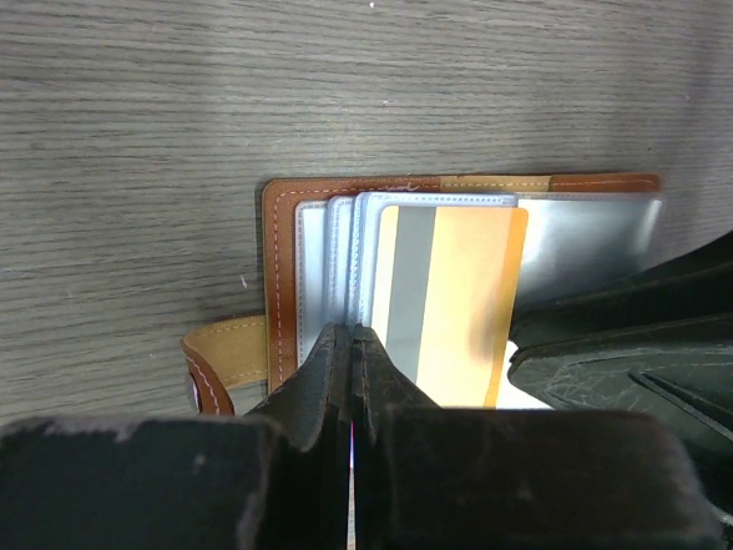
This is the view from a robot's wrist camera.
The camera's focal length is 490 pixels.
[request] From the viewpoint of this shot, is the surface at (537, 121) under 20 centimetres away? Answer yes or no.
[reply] yes
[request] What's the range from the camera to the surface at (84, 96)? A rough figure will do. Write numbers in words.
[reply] eleven centimetres
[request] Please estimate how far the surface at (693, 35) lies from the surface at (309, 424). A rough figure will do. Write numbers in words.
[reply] twenty-one centimetres
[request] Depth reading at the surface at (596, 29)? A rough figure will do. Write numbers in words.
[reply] seventeen centimetres
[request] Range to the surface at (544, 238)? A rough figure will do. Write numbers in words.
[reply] seventeen centimetres
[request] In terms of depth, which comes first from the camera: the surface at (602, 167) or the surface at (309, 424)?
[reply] the surface at (309, 424)
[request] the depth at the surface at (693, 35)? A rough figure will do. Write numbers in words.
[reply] nineteen centimetres
